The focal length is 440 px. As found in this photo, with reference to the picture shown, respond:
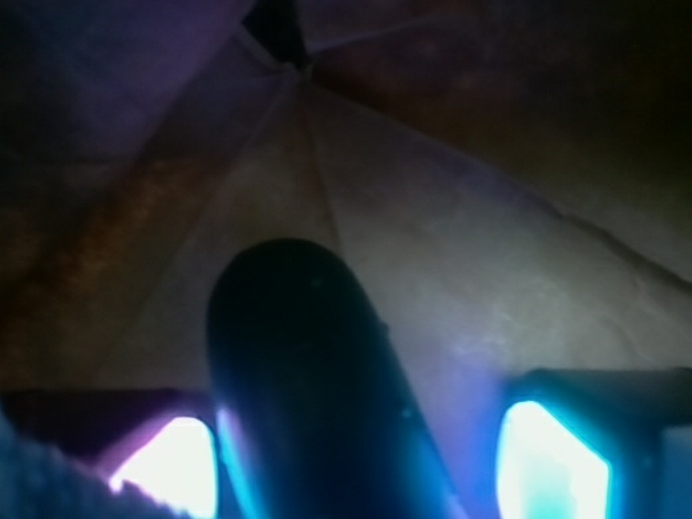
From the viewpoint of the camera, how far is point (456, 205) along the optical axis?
0.071 m

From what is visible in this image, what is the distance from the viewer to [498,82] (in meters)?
0.066

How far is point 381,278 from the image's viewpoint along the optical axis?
2.78 inches

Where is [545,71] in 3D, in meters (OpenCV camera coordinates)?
(0.030, -0.028, 0.064)

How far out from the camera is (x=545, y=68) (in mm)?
64

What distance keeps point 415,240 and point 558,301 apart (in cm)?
2.4

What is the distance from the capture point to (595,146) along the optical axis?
66 mm

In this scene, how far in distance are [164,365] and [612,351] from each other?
0.243 ft

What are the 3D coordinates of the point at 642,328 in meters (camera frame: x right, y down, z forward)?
(0.044, 0.010, 0.064)

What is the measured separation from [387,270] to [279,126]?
0.030 m

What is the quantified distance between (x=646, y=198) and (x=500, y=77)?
0.029 meters

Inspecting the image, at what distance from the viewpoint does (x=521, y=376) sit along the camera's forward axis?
66 mm

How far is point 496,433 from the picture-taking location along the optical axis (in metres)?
0.068

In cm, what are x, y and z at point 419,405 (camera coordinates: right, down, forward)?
(1.1, 2.2, 6.7)

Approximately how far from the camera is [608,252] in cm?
6.7

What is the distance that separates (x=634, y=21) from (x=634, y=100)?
11mm

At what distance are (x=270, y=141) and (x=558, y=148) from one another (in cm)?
4.6

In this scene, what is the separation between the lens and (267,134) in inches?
2.87
